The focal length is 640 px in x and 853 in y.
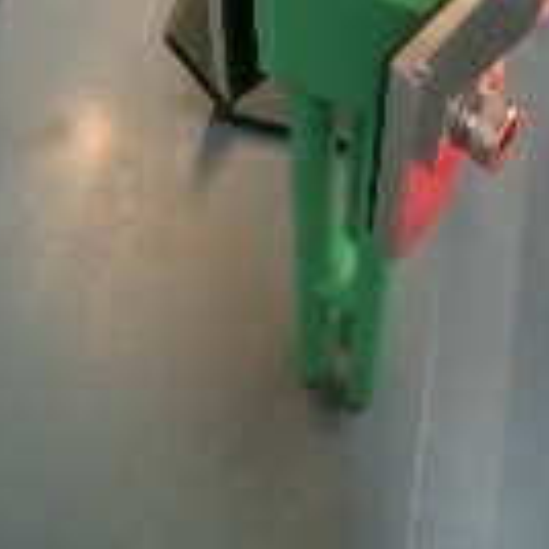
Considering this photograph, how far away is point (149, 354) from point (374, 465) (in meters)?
0.093

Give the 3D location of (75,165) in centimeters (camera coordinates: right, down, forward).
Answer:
(-9.0, -3.7, 29.3)

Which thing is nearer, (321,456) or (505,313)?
(321,456)

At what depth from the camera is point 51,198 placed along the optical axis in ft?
0.939

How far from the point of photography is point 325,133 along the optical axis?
0.172 meters

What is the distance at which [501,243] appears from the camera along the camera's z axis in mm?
271

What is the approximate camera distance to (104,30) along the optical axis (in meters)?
0.326

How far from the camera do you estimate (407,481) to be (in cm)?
23.2

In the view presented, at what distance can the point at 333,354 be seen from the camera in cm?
25.2

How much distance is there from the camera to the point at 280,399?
247 mm

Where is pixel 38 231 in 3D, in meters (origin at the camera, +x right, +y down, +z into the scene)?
(-0.102, -0.014, 0.280)

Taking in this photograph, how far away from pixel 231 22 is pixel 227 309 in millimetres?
125

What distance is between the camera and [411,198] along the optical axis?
13.2 centimetres

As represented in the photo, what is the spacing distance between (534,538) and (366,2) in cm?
16.4

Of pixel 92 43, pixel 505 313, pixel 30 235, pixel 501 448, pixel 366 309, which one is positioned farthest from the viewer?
pixel 92 43

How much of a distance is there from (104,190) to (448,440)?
0.167m

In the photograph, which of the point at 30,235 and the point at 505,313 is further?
the point at 30,235

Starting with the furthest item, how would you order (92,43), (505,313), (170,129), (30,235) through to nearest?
1. (92,43)
2. (170,129)
3. (30,235)
4. (505,313)

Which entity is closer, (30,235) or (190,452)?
(190,452)

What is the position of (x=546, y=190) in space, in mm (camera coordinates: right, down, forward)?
(122, -28, 281)

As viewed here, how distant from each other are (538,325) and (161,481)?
155 mm

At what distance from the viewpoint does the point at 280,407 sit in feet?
0.804

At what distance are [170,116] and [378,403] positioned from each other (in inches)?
5.57
